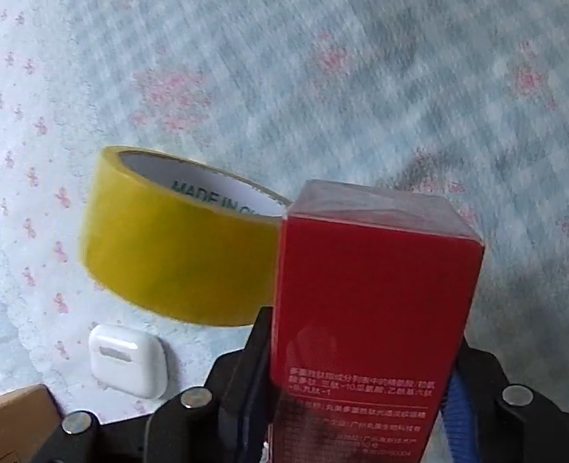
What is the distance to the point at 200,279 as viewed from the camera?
14.4 cm

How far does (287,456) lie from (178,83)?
0.678ft

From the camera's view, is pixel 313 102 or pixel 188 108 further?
pixel 188 108

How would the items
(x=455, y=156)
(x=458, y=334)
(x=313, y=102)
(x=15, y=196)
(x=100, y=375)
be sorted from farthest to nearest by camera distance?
(x=15, y=196) → (x=100, y=375) → (x=313, y=102) → (x=455, y=156) → (x=458, y=334)

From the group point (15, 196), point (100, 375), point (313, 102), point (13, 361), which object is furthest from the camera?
point (13, 361)

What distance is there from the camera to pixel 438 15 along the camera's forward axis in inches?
7.06

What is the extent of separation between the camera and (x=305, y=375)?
0.302 feet

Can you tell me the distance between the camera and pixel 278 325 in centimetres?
9.1

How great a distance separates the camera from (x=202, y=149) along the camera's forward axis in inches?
8.94

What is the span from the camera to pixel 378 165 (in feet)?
0.642

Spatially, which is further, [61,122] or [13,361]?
[13,361]

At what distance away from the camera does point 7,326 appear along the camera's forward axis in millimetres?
305

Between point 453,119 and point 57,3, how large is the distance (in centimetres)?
31.8

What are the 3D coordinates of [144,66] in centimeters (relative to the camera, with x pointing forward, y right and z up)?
(23.7, -9.3, 10.3)

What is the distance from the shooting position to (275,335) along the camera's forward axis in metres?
0.092

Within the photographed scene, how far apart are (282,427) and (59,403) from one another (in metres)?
0.294

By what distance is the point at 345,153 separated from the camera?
0.659ft

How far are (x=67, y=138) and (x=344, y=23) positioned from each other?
0.673 feet

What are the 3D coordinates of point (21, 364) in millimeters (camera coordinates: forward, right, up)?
(306, -246, -120)

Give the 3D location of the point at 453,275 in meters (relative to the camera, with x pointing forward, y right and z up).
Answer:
(0.080, 0.035, -0.010)

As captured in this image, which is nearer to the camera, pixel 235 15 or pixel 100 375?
pixel 235 15

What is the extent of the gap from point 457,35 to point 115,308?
26.4 centimetres

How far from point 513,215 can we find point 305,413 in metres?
0.143
